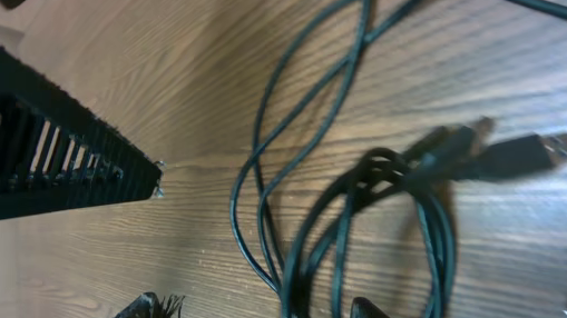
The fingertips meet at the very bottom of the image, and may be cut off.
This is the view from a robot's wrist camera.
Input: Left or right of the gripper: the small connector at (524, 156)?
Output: right
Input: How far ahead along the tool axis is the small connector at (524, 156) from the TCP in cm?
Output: 7.5 centimetres
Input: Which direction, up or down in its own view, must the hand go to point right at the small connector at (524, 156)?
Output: up
